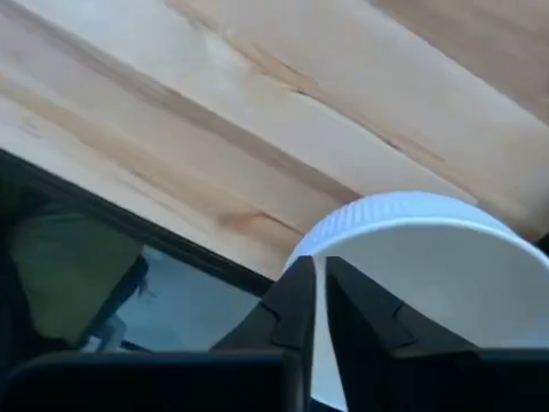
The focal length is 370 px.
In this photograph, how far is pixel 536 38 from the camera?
6.87 inches

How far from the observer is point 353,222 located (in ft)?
0.563

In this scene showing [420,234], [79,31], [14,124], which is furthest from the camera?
[14,124]

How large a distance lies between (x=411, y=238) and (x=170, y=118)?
0.153m

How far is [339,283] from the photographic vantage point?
0.281 ft

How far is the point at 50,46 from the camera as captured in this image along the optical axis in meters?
0.209

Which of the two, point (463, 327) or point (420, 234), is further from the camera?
point (463, 327)

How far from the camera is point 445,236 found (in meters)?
0.174

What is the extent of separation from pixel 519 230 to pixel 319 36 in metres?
0.179

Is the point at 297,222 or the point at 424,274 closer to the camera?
the point at 424,274

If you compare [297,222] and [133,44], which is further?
[297,222]

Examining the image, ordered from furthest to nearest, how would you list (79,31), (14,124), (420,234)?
(14,124) > (79,31) > (420,234)

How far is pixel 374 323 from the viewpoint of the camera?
0.215 ft

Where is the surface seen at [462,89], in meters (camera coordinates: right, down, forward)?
(0.100, -0.062, 0.192)

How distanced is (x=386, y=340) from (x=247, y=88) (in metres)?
0.175

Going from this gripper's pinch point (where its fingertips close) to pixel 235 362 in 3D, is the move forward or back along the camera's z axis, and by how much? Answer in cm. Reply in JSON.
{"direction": "back", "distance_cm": 7.4}

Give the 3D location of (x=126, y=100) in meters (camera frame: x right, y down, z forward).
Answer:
(-0.087, -0.063, 0.222)

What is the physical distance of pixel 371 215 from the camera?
170 millimetres

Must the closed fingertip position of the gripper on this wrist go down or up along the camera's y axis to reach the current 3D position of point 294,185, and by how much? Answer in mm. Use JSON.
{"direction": "up", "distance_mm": 32}

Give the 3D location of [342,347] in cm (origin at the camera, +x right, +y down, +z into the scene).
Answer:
(1.6, 3.3, 8.7)

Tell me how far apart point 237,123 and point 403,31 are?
10.1cm

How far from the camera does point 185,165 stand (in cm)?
24.2

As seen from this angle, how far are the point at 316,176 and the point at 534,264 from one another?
125 millimetres

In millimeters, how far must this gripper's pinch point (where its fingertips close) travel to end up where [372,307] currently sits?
37

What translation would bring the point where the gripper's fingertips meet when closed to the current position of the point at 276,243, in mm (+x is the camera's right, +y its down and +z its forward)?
(-13, 8, 160)

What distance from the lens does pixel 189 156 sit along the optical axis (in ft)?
0.779

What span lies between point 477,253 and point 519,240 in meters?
0.021
